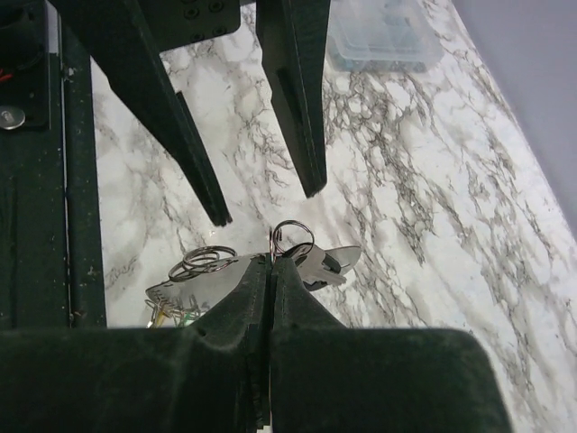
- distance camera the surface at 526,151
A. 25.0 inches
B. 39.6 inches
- A.
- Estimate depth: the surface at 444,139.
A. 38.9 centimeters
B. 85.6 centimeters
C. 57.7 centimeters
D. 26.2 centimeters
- C.
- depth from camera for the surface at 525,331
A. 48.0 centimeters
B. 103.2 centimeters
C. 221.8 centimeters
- A.
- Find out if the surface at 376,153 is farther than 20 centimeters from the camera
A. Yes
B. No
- A.
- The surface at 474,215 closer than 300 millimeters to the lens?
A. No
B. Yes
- A.
